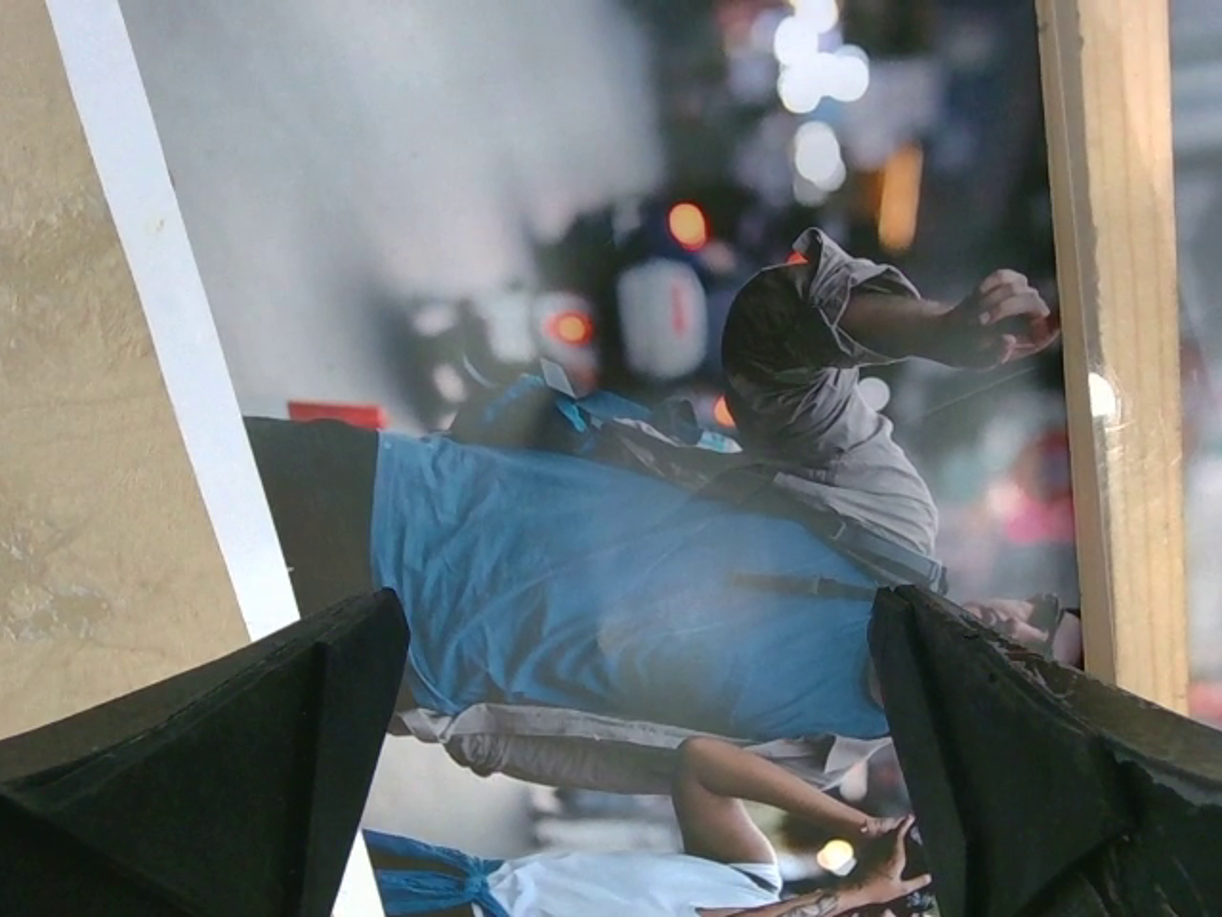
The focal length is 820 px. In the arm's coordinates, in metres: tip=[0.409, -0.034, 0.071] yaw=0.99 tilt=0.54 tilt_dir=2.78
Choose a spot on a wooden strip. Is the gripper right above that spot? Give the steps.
Wooden strip: at (1102, 37)
Spot straight below the gripper: (678, 506)
Offset right in the picture ≈ 0.076 m
Offset up in the picture ≈ 0.099 m
Picture right, in the arm's axes = (cos(yaw), sin(yaw)) = (cos(0.99), sin(0.99)) = (0.549, 0.836)
Picture up, in the arm's axes = (-sin(yaw), cos(yaw)) = (-0.836, 0.549)
Move = offset right · picture right + offset up · picture up = 0.076 · (0.549, 0.836) + 0.099 · (-0.836, 0.549) = (-0.041, 0.118) m
New position = tip + move = (0.409, -0.034) + (-0.041, 0.118) = (0.368, 0.084) m
Distance to move = √((-0.041)² + 0.118²) = 0.125 m
Lined up (within 0.02 m)? 0.125 ≥ 0.02, so no
